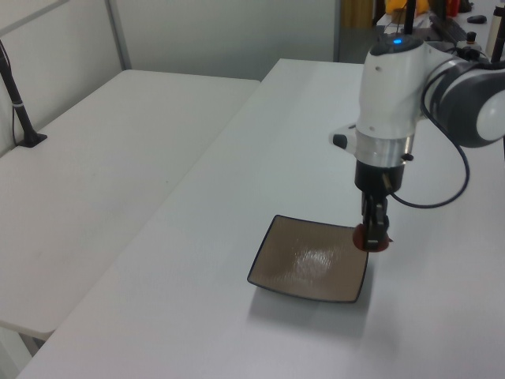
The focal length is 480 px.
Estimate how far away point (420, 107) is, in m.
0.714
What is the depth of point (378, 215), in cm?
76.5
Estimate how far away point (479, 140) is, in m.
0.637
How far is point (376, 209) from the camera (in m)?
0.770
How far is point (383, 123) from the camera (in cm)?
69.4
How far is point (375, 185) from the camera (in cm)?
75.2
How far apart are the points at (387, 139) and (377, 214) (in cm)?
12.9
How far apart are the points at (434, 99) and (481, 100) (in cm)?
7.3
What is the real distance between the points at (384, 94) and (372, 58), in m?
0.052
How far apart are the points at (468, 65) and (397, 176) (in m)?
0.187
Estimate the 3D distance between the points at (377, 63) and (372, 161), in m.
0.147
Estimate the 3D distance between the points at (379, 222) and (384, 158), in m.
0.106
